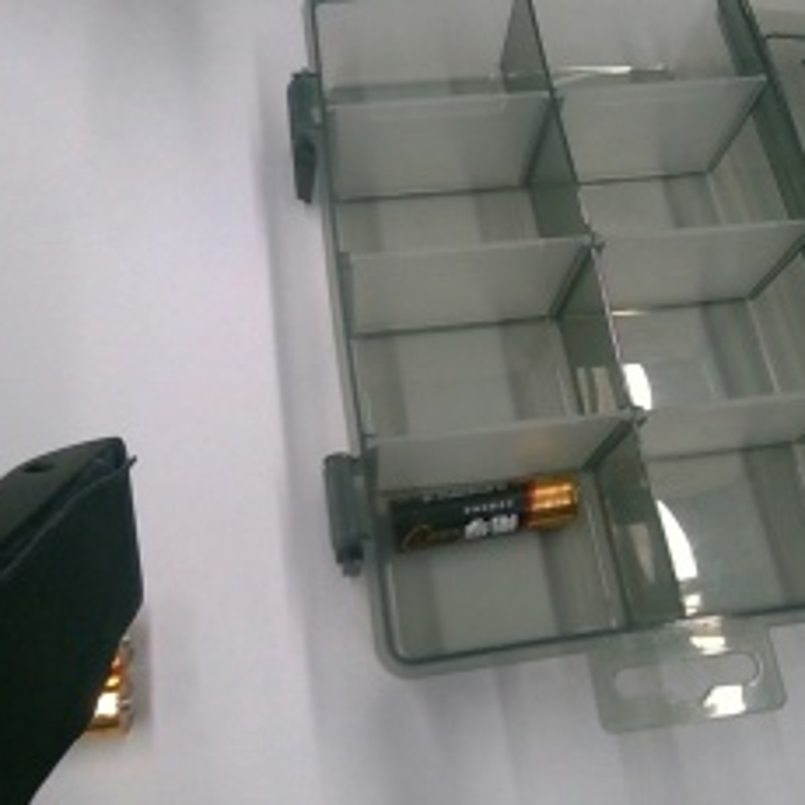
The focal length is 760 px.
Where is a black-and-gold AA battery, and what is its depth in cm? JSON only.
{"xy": [467, 516], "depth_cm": 19.6}
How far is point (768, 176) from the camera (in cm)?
25.5
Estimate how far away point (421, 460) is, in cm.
18.7
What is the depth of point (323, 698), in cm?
19.3
